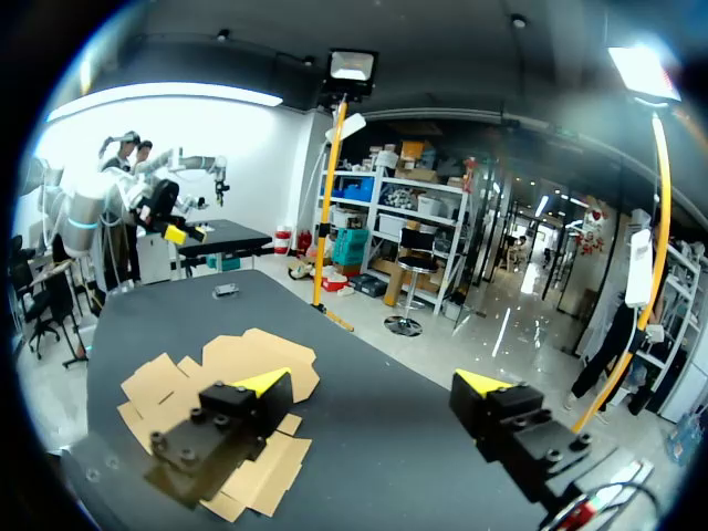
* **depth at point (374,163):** 2.87 meters
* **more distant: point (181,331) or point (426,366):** Point (426,366)
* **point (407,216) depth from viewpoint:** 2.76 meters
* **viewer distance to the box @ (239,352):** 0.43 meters
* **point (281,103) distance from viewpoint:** 2.56 meters
